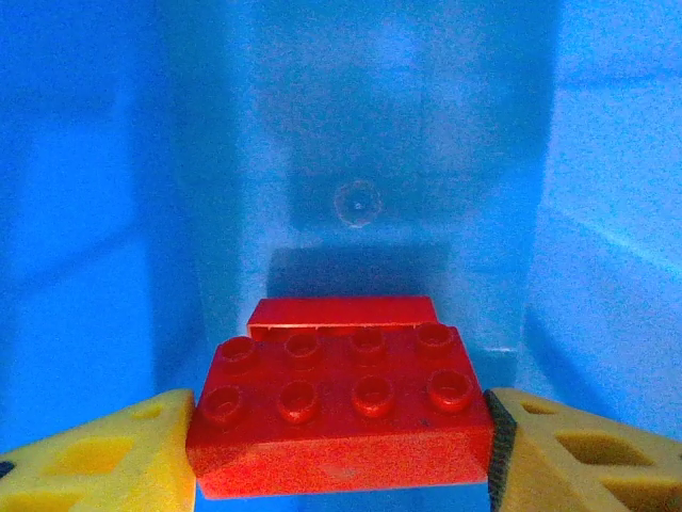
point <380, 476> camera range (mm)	83
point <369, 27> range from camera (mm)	127
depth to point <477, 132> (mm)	135
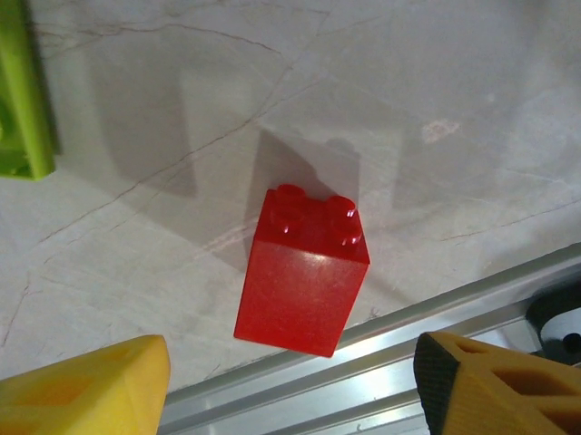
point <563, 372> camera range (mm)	68
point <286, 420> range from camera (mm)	175
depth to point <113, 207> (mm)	127
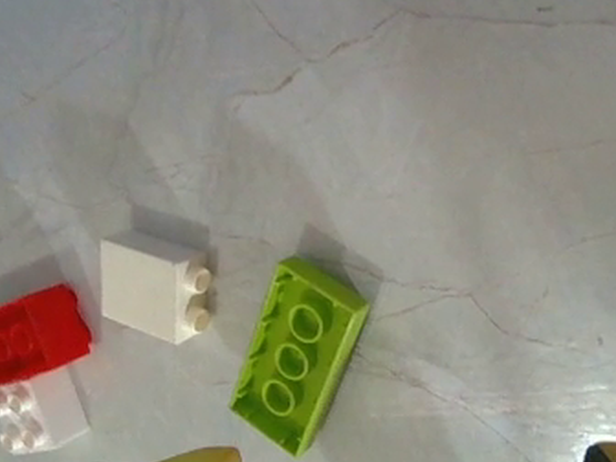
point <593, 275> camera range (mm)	191
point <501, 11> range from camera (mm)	189
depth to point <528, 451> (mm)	215
